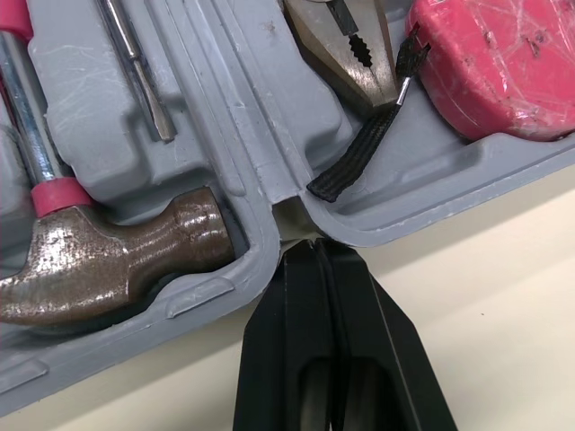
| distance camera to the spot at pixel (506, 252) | 10.5 cm |
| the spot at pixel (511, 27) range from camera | 9.5 cm |
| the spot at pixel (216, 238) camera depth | 8.4 cm |
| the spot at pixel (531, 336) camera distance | 10.1 cm |
